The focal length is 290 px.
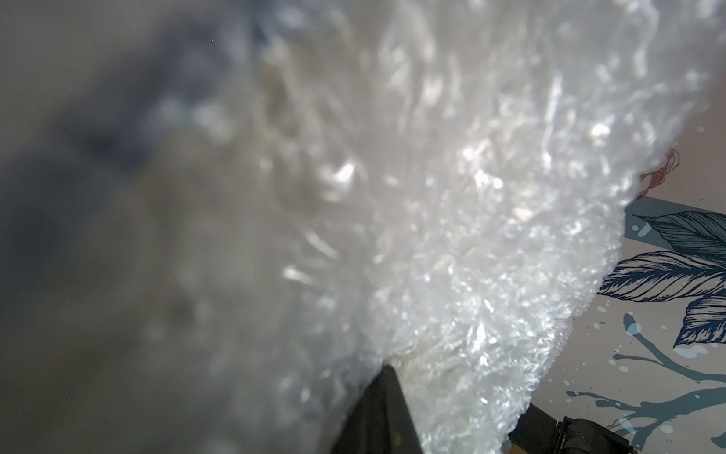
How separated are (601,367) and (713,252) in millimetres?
309

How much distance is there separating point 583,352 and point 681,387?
158 mm

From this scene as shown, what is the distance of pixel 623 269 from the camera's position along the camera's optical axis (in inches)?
24.18

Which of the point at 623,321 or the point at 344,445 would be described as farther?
the point at 623,321

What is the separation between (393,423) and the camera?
7.1 cm

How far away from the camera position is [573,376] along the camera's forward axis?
70.6 centimetres

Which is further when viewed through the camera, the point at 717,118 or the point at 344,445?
the point at 717,118

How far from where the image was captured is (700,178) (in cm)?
52.4

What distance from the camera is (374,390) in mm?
83

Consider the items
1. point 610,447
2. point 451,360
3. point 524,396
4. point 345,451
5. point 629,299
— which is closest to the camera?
point 345,451

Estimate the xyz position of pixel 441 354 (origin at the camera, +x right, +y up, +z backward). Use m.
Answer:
(0.028, -0.043, -0.108)

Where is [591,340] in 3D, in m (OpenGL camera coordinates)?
(0.523, -0.242, -0.670)

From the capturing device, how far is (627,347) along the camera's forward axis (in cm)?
62.5

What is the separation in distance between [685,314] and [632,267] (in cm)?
10.8

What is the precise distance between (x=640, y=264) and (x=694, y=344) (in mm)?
156

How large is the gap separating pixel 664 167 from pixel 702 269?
0.190 m

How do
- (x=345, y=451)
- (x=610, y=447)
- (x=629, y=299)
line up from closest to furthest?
(x=345, y=451)
(x=610, y=447)
(x=629, y=299)

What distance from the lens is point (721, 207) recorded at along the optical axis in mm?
510

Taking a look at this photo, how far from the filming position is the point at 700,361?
0.551 m

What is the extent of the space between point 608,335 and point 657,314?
9.9 cm

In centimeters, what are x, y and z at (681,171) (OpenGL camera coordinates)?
(61.1, 10.0, -54.1)

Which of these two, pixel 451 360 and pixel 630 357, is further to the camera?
pixel 630 357

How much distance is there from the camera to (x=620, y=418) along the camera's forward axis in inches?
25.68
